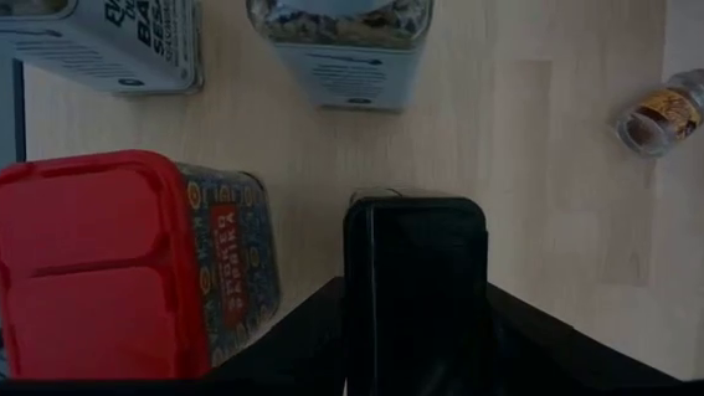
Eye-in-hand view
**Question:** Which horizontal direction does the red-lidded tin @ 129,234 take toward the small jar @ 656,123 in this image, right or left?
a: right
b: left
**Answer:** a

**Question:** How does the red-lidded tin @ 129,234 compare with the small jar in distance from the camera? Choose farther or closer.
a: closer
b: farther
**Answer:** a

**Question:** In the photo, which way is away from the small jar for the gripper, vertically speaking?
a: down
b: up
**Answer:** a

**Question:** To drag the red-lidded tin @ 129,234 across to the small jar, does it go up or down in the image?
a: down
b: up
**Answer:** b

